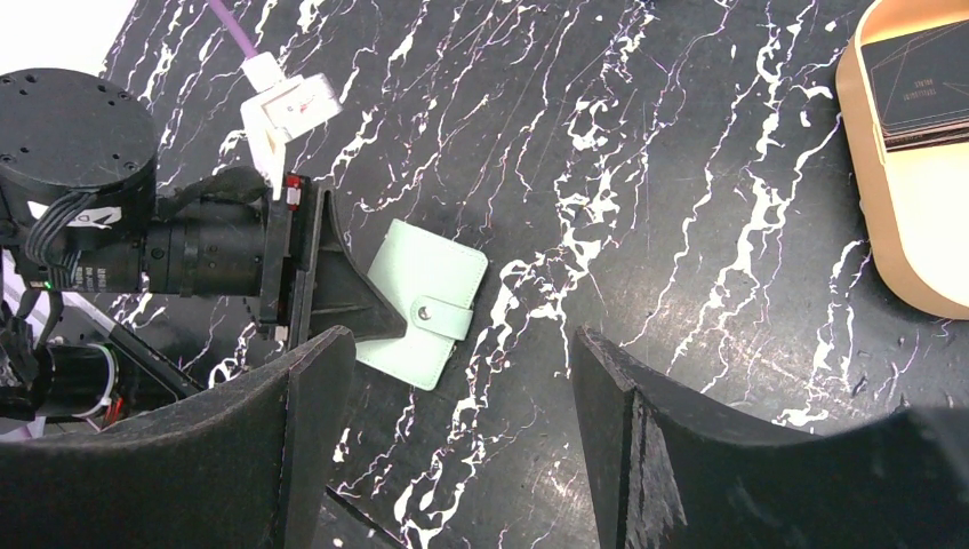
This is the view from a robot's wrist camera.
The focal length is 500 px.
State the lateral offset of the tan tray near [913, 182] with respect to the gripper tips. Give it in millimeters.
Close to 262 millimeters right.
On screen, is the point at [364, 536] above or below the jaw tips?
In the photo, the point at [364, 536] is below the jaw tips.
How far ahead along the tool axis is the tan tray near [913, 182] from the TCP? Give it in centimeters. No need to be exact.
I'd say 14 centimeters.
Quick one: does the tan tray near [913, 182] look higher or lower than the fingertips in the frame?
In the frame, the tan tray near [913, 182] appears higher than the fingertips.
